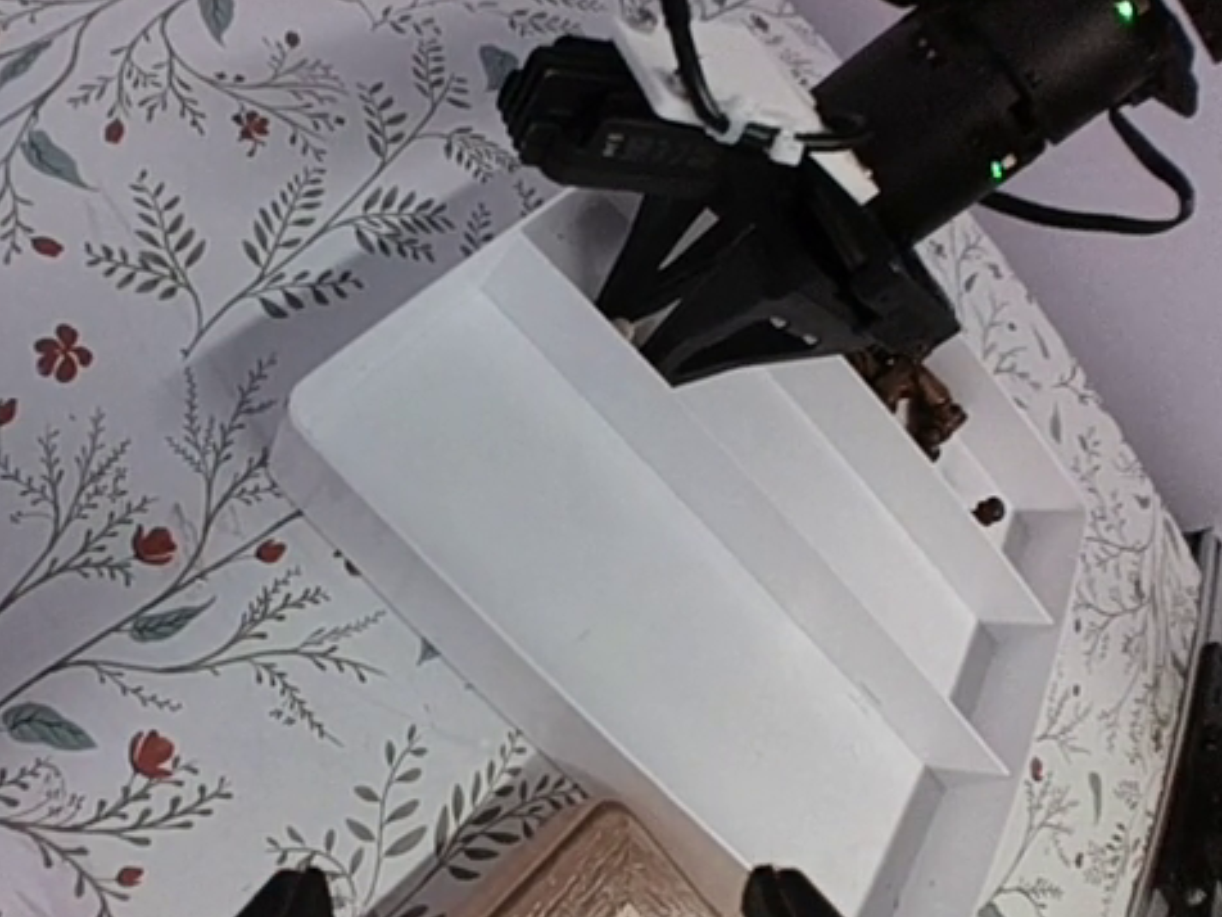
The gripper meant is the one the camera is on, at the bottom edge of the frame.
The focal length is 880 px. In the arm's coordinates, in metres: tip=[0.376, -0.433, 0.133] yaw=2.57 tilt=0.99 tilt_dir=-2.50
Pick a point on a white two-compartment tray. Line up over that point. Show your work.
White two-compartment tray: pixel (717, 584)
Where the gripper would land: (304, 880)
Offset right in the image ≈ 0.130 m
Offset up in the image ≈ 0.096 m
Image right, in the arm's axes = (cos(yaw), sin(yaw)) = (cos(2.57), sin(2.57)) = (-0.841, 0.541)
Image up, in the arm's axes = (-sin(yaw), cos(yaw)) = (-0.541, -0.841)
Move = offset right × image right + offset up × image up = 0.130 × (-0.841, 0.541) + 0.096 × (-0.541, -0.841) = (-0.161, -0.010) m
Target = tip + move = (0.376, -0.433) + (-0.161, -0.010) = (0.215, -0.443) m
Distance to move = √((-0.161)² + (-0.010)²) = 0.161 m
Lined up already (within 0.02 m)? 0.161 ≥ 0.02, so no
